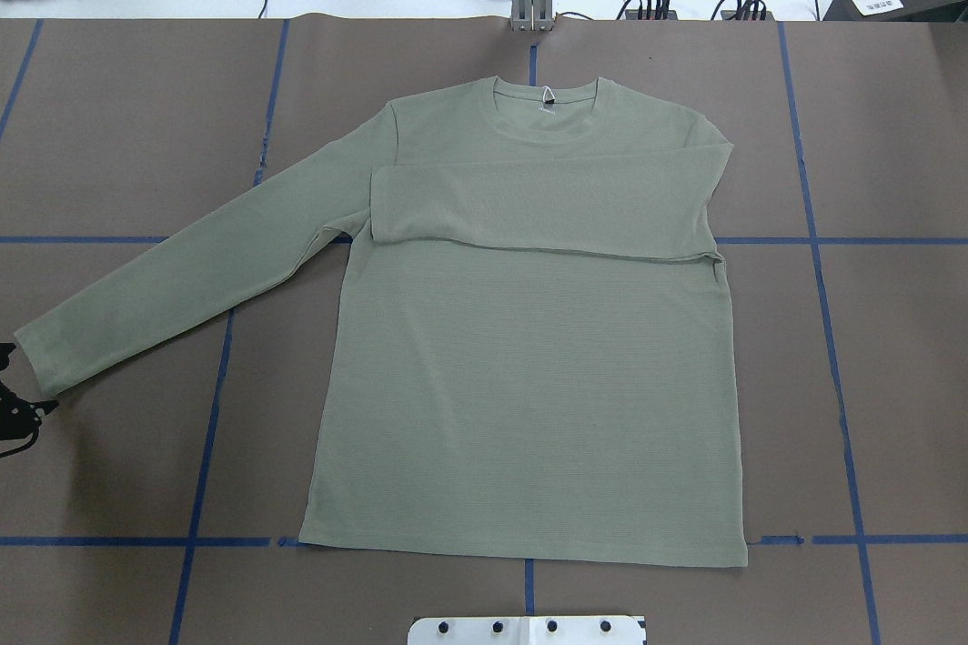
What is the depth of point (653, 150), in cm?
94.8
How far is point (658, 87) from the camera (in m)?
0.993
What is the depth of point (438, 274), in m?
0.877
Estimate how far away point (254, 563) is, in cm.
74.3
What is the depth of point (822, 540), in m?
0.762
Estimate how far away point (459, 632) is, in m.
0.709
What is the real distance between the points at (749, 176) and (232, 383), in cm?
77.2
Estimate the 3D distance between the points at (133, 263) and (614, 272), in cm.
66.5
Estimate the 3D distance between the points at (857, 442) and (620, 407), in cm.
30.0
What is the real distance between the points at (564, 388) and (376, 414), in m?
0.242
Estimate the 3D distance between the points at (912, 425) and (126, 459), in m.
0.992
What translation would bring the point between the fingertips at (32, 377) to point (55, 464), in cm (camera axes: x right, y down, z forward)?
3.4, 10.6, -0.7
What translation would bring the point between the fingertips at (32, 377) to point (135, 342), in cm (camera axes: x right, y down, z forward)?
10.4, -4.3, 3.7
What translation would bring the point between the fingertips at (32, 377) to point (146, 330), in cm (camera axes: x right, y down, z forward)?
11.2, -5.8, 4.8
